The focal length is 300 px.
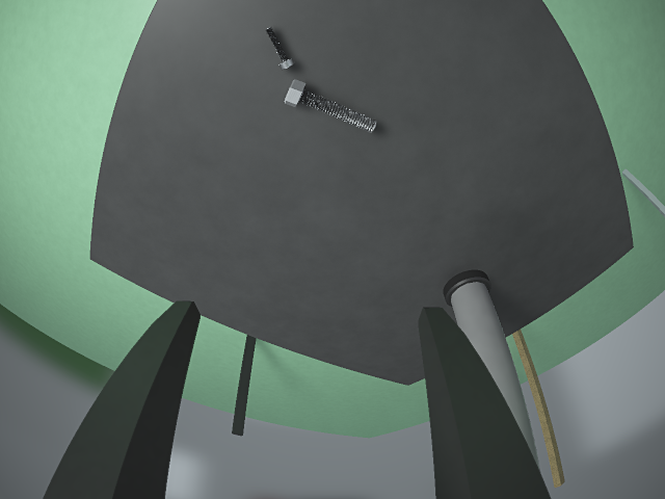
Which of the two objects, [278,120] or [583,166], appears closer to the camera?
[278,120]

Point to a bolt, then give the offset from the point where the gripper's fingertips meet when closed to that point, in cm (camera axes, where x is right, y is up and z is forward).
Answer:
(327,106), offset (0.5, 16.8, 17.9)

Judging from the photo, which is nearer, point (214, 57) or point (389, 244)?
point (214, 57)

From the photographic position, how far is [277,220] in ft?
1.33

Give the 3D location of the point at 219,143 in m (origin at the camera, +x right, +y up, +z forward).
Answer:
(-0.134, 0.126, 0.324)

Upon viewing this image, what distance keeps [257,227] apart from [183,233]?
12.2 cm

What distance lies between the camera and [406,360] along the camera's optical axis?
71.7 centimetres

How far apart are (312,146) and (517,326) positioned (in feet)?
2.15

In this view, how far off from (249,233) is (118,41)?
1.16 metres

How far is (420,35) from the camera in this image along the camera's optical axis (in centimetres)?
24.0

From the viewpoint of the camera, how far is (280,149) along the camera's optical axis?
1.092 ft

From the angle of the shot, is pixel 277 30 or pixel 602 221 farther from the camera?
pixel 602 221

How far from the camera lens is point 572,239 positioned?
1.413 ft

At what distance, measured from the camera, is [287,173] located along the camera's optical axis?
355 mm

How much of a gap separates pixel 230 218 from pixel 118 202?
0.616 ft

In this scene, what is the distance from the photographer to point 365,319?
0.58m

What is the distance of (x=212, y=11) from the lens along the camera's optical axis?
0.711 feet

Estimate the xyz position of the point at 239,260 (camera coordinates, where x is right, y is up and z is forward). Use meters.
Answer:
(-0.148, -0.017, 0.460)
